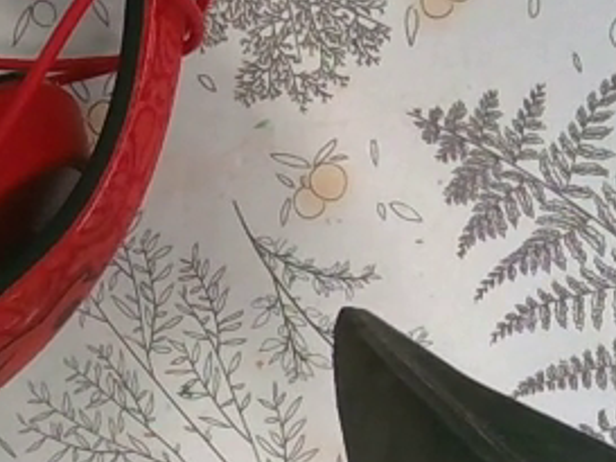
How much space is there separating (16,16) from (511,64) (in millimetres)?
127

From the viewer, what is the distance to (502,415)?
0.335ft

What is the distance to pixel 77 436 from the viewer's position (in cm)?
24.5

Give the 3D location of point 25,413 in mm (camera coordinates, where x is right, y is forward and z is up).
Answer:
(-80, 243, -52)

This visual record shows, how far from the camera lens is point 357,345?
13.6cm

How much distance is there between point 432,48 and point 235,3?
5.1 cm

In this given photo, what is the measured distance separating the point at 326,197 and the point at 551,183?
5.8 centimetres

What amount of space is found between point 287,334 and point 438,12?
0.305 feet

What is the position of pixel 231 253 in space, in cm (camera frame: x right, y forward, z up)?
(-2.1, 23.9, -0.6)

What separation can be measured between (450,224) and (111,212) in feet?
0.350

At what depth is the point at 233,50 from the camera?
0.749ft

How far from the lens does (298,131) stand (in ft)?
0.769

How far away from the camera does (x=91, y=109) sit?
227mm

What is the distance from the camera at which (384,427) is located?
0.122 m

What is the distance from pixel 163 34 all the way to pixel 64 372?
11.8cm

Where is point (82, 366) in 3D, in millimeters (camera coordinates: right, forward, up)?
(-63, 241, -38)

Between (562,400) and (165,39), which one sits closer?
(165,39)

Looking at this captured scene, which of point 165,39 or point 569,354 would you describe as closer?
point 165,39

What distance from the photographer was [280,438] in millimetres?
251

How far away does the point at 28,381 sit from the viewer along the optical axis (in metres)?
0.241

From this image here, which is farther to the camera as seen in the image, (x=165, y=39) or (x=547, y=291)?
(x=547, y=291)
